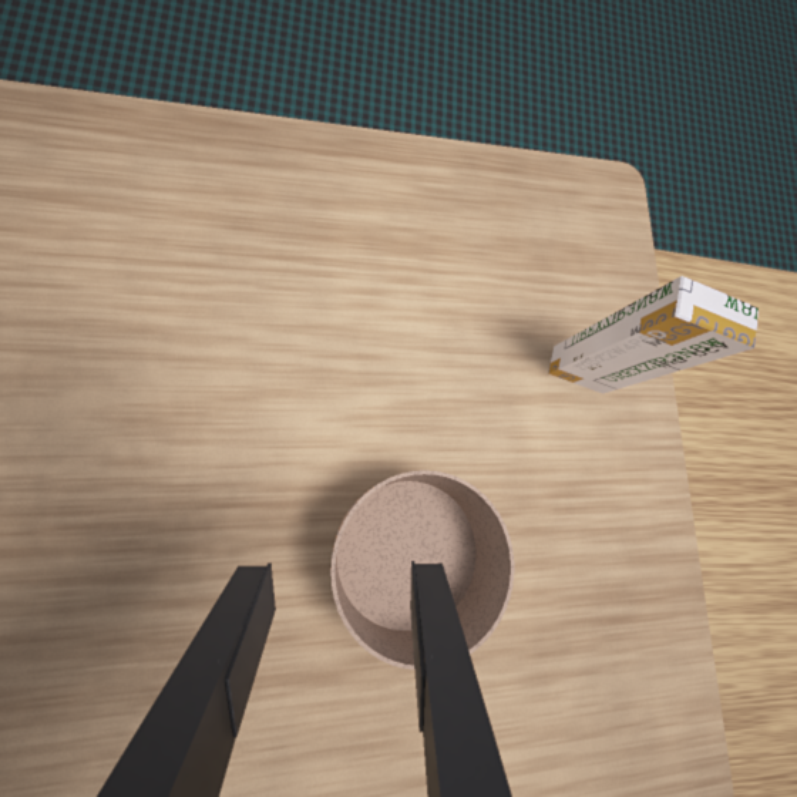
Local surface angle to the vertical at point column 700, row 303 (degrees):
90
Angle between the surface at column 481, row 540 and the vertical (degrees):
6
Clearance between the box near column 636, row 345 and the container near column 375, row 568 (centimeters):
8.6
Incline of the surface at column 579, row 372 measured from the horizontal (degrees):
90
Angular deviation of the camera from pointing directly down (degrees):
16
